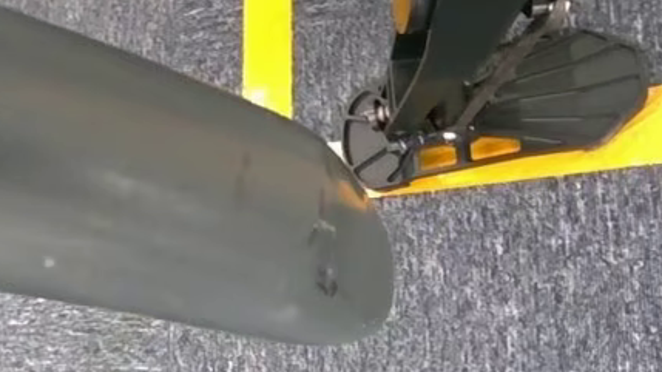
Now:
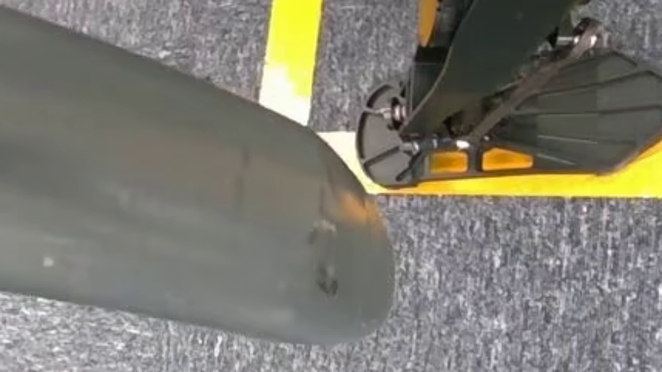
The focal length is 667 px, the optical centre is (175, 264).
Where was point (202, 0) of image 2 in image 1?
[174, 35]
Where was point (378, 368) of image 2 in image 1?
[395, 371]
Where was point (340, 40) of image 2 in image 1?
[314, 56]
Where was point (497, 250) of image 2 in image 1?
[498, 238]
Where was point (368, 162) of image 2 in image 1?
[357, 168]
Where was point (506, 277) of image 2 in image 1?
[511, 262]
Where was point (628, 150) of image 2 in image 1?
[612, 122]
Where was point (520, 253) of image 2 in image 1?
[521, 238]
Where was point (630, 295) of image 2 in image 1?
[637, 264]
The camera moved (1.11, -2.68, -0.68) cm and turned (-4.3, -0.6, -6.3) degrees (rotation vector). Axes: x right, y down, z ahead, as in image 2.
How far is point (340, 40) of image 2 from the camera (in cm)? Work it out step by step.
Same point in image 1: (314, 56)
Lens distortion: small
Without the rotation = (314, 56) rotated by (4.3, 0.6, 6.3) degrees = (350, 17)
Parallax in y = 17 − 40 = -23 px
Pixels from centre = 17 − 264 = -247 px
Depth = (focal length × move down − pixels from centre × move ahead) / parallax = (667 × (-2.68) − (-247) × (-0.68)) / (-23) = (-1787.56 − 167.96) / (-23) = -1955.52 / (-23) = 85.0 cm
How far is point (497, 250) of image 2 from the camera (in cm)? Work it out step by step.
Same point in image 1: (498, 238)
Lens distortion: small
Without the rotation = (498, 238) rotated by (4.3, 0.6, 6.3) degrees = (512, 224)
Parallax in y = 224 − 250 = -26 px
Pixels from centre = 224 − 264 = -40 px
Depth = (focal length × move down − pixels from centre × move ahead) / parallax = (667 × (-2.68) − (-40) × (-0.68)) / (-26) = (-1787.56 − 27.2) / (-26) = -1814.76 / (-26) = 69.8 cm
